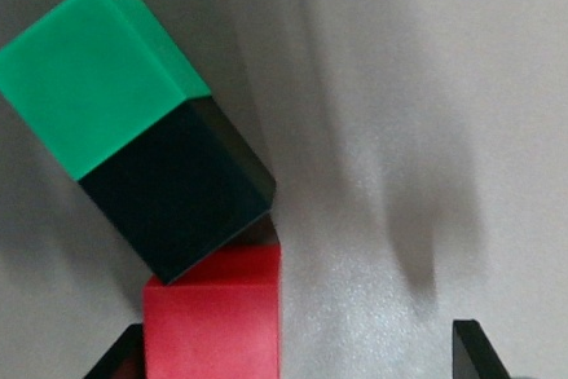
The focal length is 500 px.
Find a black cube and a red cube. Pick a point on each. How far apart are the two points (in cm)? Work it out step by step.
Black cube: at (180, 192), depth ~ 12.2 cm
Red cube: at (212, 342), depth ~ 12.9 cm
Offset in the image plane ~ 4.0 cm
Depth offset = 12.9 - 12.2 = 0.7 cm
Total distance = sqrt(offset in the image plane**2 + depth offset**2) = sqrt(4.0**2 + 0.7**2) = 4.1 cm
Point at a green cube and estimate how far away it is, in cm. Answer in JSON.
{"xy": [89, 83], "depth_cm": 11.7}
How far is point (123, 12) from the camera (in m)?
0.119
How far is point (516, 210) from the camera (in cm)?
16.7
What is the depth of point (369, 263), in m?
0.165
